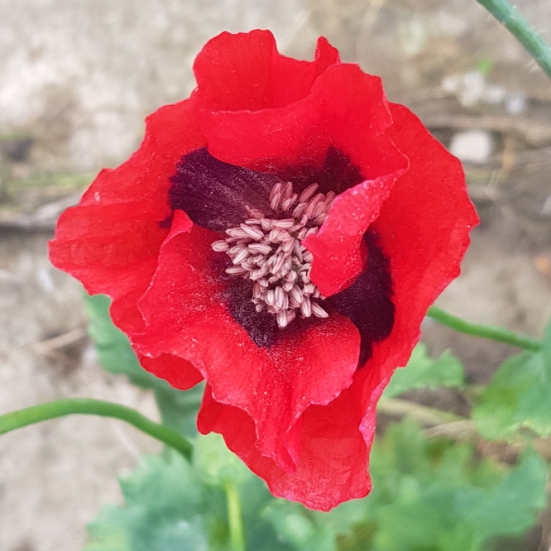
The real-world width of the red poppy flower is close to 9.2 centimeters.
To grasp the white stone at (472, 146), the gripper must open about 1.2 centimeters.
